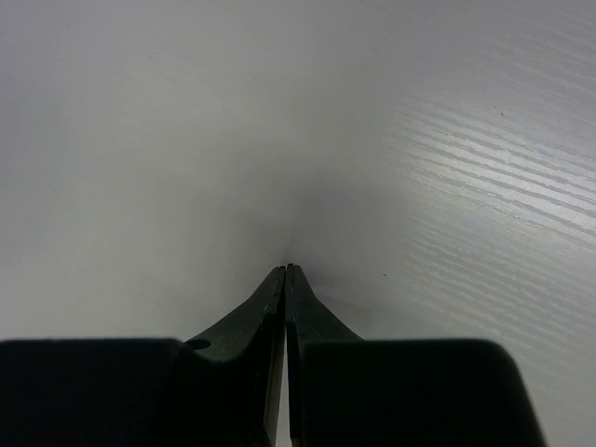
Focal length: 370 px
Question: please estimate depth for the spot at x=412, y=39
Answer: Maybe 13.1 cm.

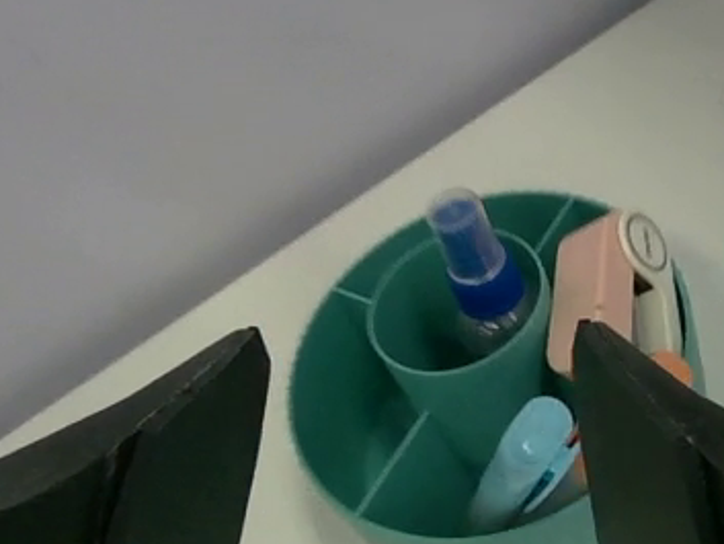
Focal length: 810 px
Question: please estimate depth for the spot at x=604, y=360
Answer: Maybe 12.4 cm.

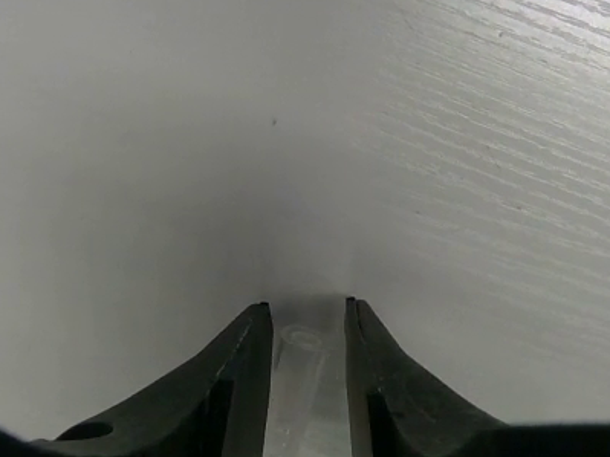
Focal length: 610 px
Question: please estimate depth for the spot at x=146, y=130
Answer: Maybe 14.8 cm.

